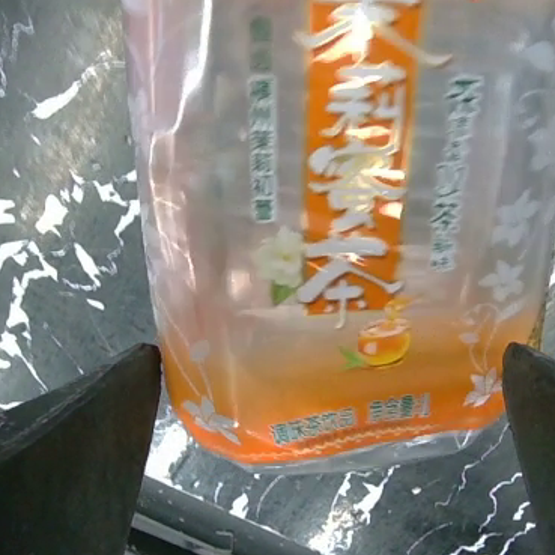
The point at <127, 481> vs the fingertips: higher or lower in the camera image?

lower

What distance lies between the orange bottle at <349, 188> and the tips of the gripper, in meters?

0.049 meters

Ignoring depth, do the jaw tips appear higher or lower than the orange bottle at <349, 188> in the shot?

lower

